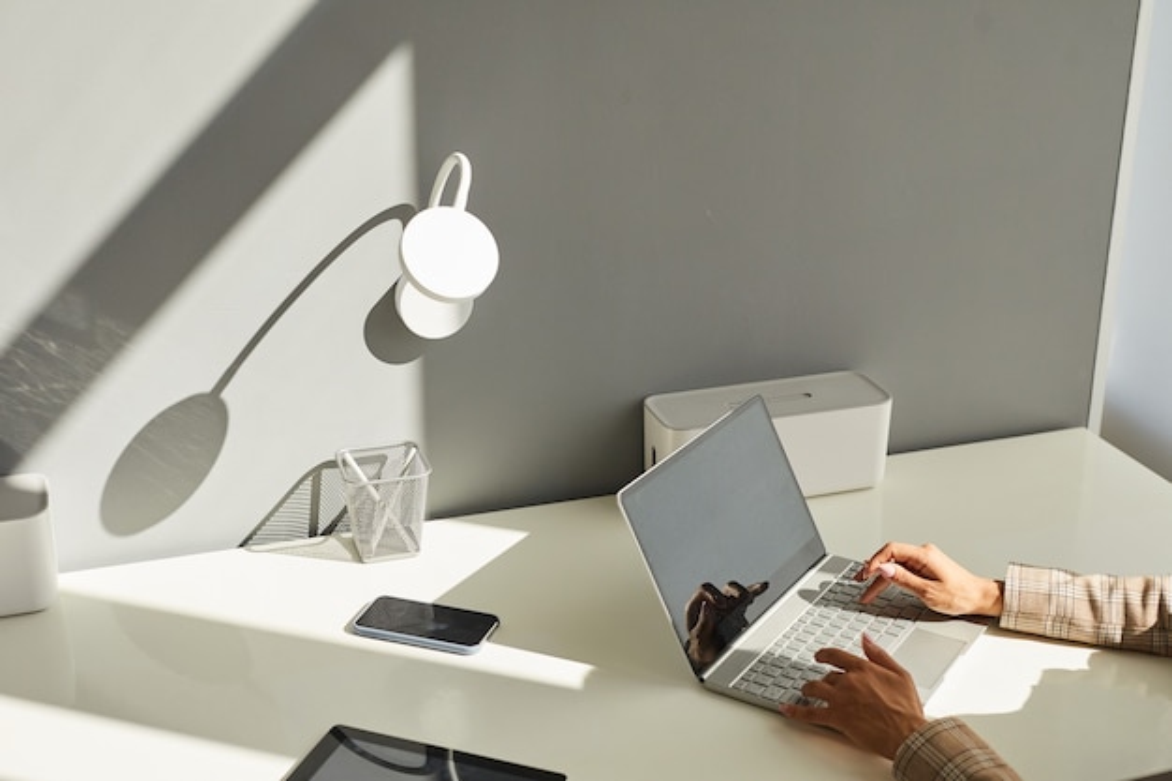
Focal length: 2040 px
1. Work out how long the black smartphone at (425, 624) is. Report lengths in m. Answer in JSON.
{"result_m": 0.15}
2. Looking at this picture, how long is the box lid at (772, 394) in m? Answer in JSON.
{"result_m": 0.29}
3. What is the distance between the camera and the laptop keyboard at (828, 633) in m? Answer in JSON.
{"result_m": 2.11}
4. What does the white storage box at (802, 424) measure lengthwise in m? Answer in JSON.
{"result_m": 0.29}
